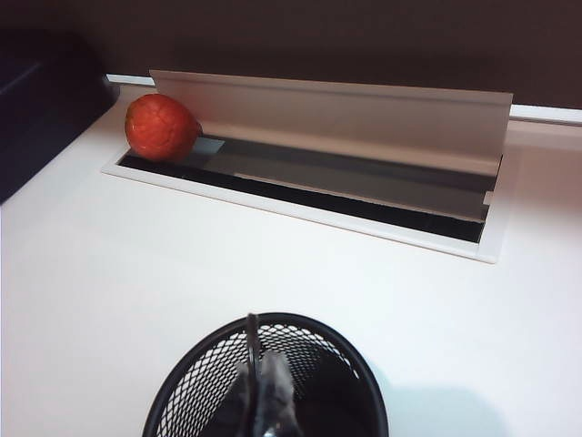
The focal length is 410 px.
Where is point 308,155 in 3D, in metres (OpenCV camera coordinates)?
(0.013, -0.062, 0.413)

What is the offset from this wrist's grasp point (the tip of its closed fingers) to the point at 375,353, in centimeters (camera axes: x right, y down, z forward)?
(5.9, 4.9, 16.6)

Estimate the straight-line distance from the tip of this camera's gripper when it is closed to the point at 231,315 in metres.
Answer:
0.22

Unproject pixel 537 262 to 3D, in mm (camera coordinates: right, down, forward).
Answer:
(161, 30, 277)

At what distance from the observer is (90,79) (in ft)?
1.71

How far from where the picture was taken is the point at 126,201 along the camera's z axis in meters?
0.43

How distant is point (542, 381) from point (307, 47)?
12.85 inches

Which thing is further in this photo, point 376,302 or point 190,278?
point 190,278

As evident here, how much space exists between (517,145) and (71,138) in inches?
19.42

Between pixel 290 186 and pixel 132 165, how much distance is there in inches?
7.90

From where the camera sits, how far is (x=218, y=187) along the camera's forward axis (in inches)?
16.17

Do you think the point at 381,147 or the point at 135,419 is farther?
the point at 381,147

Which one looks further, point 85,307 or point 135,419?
point 85,307

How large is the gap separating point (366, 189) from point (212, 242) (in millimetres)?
142

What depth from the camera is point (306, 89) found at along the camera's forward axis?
1.281ft

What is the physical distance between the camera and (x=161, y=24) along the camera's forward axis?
1.484ft

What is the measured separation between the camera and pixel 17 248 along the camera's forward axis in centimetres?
41.8

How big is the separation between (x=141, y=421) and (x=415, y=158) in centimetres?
29.6

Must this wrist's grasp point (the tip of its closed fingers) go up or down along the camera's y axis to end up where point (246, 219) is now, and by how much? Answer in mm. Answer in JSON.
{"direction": "up", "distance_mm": 35}

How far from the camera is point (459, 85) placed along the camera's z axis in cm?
35.8

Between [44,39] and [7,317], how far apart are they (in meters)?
0.35

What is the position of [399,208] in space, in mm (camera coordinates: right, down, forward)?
(84, -7, 337)

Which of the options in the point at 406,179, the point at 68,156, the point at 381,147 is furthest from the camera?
the point at 68,156

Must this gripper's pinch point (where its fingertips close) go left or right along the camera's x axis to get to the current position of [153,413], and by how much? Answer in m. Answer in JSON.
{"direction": "left", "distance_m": 0.048}

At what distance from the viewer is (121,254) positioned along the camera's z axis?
378mm

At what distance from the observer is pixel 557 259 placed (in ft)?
0.90

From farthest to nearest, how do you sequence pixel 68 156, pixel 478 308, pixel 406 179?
pixel 68 156, pixel 406 179, pixel 478 308
